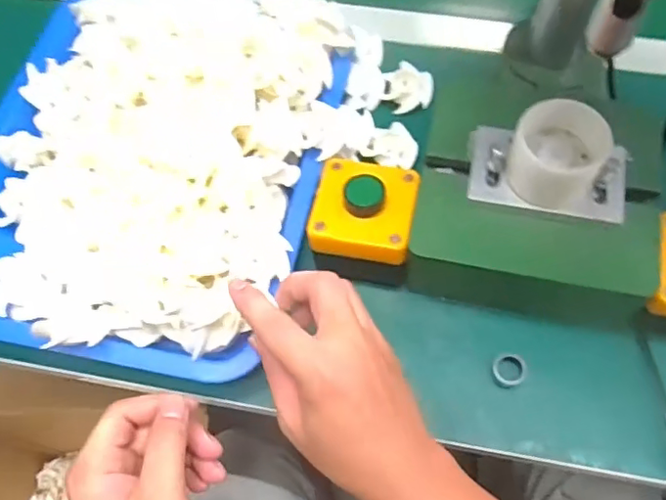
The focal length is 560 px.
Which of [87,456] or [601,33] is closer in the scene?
[601,33]

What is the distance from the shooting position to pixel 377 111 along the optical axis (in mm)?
488

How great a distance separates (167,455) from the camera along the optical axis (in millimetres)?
297

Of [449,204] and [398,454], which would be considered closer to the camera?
[398,454]

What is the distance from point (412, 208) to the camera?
0.379 meters

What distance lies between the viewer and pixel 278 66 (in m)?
0.443

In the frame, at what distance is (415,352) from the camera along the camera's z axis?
395mm

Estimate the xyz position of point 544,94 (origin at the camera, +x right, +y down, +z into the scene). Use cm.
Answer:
(15.7, -11.4, 41.8)

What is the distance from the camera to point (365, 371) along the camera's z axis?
0.999 feet

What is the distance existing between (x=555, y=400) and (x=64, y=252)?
0.352 metres

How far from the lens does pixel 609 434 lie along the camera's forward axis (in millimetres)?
349

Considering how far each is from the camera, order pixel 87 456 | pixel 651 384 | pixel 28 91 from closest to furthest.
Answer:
pixel 87 456, pixel 651 384, pixel 28 91

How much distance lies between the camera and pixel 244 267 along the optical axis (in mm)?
377

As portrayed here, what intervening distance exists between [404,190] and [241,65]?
158 millimetres

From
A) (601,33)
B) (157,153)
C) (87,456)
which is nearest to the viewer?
(601,33)

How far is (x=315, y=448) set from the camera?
0.305 metres

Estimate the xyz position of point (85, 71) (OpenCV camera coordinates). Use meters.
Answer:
(-0.191, -0.137, 0.464)

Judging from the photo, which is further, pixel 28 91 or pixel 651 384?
pixel 28 91

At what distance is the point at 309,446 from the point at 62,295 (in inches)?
8.43

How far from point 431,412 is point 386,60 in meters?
0.312

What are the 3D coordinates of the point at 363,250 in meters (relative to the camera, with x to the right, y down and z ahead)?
(0.021, 0.000, 0.374)

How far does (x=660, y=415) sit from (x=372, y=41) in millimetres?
376

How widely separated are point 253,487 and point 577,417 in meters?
0.329
